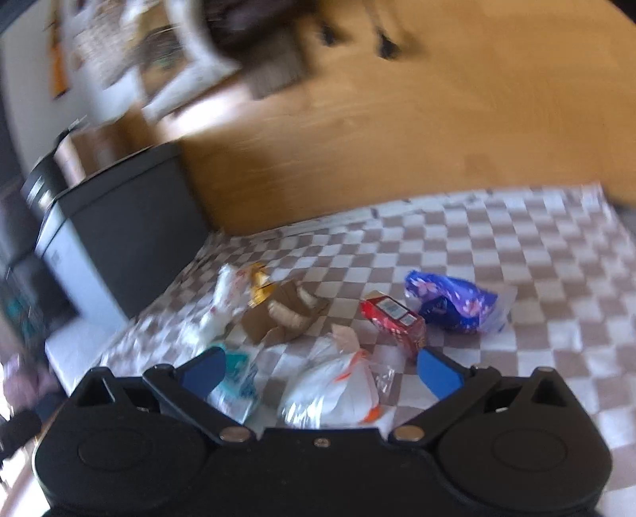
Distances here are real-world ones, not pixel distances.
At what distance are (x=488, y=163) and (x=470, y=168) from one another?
36mm

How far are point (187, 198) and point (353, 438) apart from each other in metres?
0.81

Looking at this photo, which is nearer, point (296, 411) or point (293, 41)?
point (296, 411)

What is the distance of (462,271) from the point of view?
1.187ft

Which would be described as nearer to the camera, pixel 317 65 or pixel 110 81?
pixel 317 65

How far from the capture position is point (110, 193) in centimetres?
52.4

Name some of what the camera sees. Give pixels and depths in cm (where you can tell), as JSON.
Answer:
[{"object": "clear plastic bag", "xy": [338, 390]}, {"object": "red box", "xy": [393, 318], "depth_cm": 27.0}, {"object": "blue wrapper", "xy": [453, 298], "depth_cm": 25.4}]

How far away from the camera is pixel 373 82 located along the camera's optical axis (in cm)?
43.3

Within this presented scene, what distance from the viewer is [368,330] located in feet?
1.11

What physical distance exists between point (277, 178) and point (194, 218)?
282mm

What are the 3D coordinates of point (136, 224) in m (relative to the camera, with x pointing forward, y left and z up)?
(0.591, 0.447, 0.123)

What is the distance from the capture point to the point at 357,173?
55.8cm

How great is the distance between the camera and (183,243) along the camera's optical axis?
71.3 cm

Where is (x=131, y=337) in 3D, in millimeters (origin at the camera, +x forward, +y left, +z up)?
(503, 395, -126)

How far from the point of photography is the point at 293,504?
0.125ft

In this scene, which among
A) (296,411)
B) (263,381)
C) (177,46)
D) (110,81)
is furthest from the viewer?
(110,81)

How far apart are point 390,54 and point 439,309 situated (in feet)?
1.36

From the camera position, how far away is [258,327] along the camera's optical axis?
368 millimetres
